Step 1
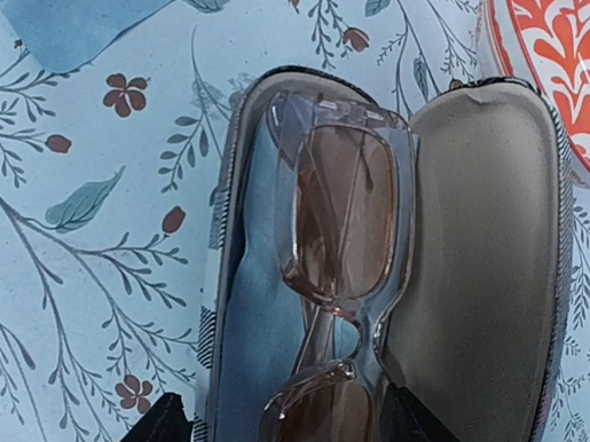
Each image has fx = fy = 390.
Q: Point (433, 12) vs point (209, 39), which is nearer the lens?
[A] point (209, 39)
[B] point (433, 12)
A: [A] point (209, 39)
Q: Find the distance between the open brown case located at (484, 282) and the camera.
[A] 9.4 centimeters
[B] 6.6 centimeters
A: [A] 9.4 centimeters
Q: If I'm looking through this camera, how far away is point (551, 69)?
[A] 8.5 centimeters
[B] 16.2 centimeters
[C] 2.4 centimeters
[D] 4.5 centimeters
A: [B] 16.2 centimeters
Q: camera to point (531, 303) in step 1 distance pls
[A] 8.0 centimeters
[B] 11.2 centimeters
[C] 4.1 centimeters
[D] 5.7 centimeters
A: [A] 8.0 centimeters
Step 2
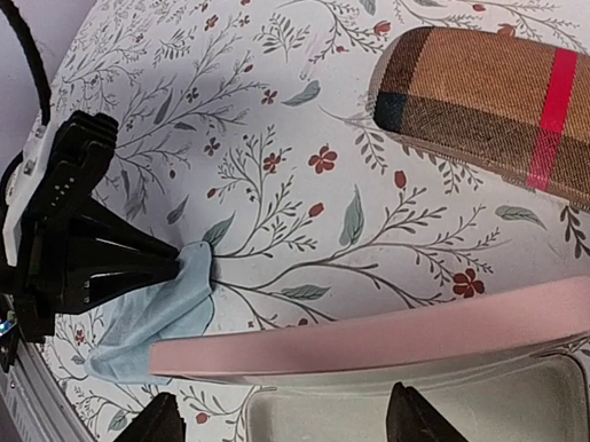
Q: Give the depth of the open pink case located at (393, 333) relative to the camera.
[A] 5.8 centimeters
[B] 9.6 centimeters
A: [B] 9.6 centimeters
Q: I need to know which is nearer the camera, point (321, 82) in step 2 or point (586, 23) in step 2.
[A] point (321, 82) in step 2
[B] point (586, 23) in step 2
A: [B] point (586, 23) in step 2
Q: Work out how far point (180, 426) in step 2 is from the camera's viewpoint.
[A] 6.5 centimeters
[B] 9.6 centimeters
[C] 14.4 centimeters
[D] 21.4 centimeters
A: [B] 9.6 centimeters
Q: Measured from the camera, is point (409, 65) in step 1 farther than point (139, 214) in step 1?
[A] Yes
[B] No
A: [A] Yes
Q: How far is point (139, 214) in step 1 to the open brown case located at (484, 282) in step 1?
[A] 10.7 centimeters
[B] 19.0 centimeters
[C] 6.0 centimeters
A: [A] 10.7 centimeters
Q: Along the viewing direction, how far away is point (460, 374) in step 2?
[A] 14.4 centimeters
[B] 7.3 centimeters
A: [A] 14.4 centimeters
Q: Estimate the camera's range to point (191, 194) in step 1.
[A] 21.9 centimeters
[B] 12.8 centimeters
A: [B] 12.8 centimeters
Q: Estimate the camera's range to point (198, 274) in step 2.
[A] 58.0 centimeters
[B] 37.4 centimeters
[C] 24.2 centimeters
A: [C] 24.2 centimeters
